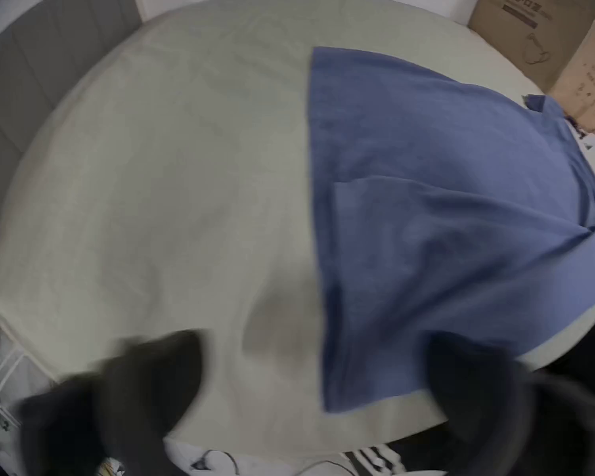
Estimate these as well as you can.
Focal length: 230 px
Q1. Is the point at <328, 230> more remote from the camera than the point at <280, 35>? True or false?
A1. false

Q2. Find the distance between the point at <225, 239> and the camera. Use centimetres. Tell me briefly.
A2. The point at <225, 239> sits about 14.2 cm away.

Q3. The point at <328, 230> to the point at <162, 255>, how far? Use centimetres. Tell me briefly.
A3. Straight line: 11.4 cm.

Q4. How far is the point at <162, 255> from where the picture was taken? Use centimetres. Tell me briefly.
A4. Depth: 13.8 cm.

